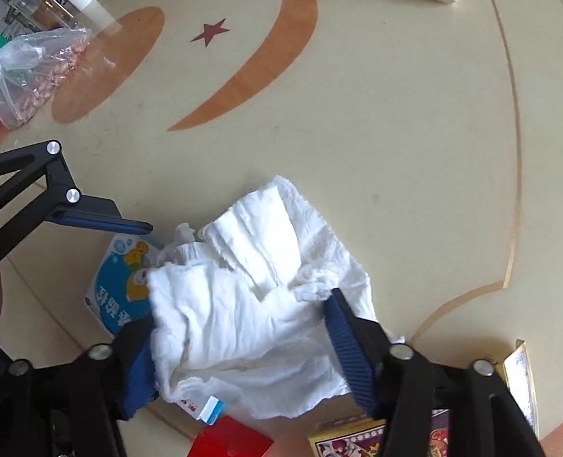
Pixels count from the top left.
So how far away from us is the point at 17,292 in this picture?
It's 22.4 cm away.
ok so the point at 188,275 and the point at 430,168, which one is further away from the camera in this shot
My answer is the point at 430,168.
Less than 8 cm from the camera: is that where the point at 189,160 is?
Nope.
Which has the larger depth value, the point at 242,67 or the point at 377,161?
It's the point at 242,67.
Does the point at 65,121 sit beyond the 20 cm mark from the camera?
Yep.
